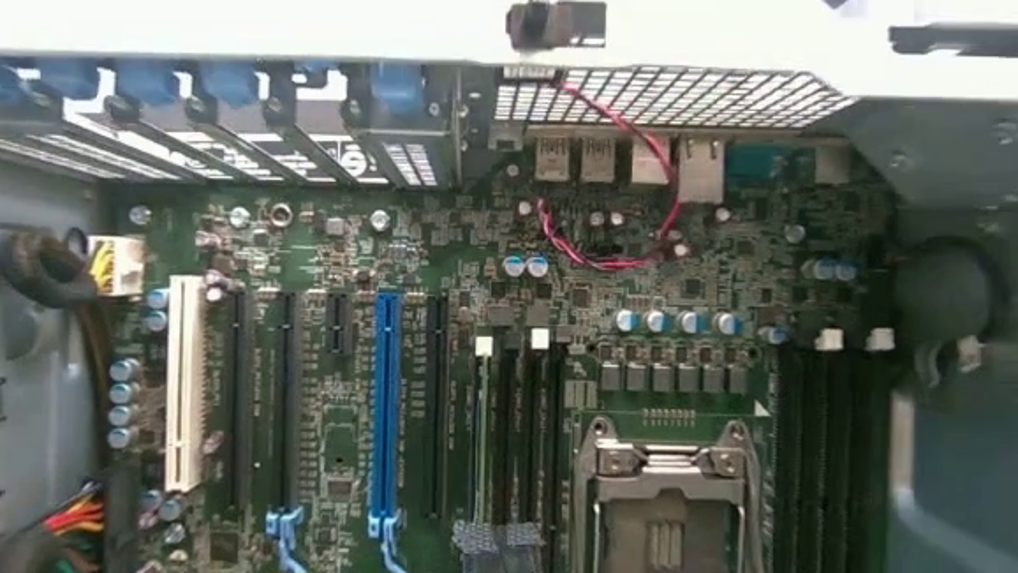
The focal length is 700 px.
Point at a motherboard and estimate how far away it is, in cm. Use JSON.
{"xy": [383, 394], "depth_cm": 28.0}
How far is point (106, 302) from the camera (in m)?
0.28
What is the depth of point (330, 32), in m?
0.14
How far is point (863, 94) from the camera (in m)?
0.15
